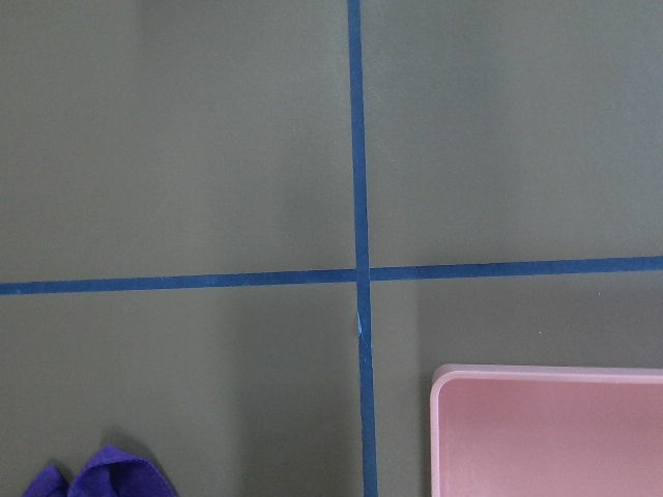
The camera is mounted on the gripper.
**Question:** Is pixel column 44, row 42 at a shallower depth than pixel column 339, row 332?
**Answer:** No

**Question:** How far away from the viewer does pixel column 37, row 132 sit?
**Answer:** About 417mm

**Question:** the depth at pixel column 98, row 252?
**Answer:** About 399mm

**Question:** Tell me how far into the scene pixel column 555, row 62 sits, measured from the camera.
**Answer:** About 368mm

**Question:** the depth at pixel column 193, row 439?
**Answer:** About 374mm

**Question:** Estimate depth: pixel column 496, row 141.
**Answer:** About 368mm

